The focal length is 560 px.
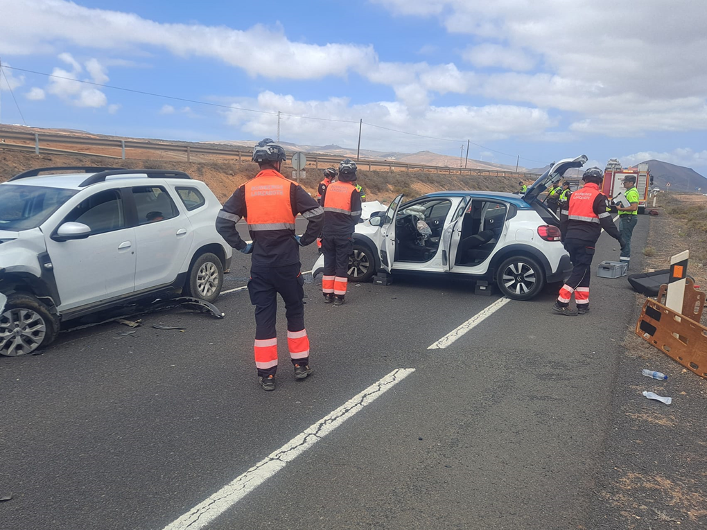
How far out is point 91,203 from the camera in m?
5.98

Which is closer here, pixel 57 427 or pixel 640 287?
pixel 57 427

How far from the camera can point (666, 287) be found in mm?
8146

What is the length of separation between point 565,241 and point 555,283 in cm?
144

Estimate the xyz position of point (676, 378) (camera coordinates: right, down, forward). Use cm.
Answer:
(298, 105, 522)

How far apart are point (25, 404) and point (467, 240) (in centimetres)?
636

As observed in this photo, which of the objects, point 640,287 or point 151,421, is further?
point 640,287

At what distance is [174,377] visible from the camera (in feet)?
16.2

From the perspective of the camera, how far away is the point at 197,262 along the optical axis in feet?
24.0

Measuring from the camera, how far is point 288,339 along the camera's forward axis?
4927 mm

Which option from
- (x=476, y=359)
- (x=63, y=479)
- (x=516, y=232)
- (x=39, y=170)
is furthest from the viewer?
(x=516, y=232)

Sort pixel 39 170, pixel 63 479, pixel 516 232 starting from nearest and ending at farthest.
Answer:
pixel 63 479 < pixel 39 170 < pixel 516 232

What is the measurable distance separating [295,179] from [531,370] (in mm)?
28574

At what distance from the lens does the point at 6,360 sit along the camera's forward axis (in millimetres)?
5140

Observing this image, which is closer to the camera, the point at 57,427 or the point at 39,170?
the point at 57,427

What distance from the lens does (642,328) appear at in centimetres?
636

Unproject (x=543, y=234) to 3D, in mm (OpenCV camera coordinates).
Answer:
(2694, -434, 8016)

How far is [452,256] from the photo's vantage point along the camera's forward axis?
852 cm

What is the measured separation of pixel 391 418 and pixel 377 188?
123 feet

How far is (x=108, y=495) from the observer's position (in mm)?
3138

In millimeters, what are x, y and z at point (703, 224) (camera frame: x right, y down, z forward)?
(14544, -1674, 23591)

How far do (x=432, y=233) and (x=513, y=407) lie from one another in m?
5.23

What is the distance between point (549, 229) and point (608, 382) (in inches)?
133
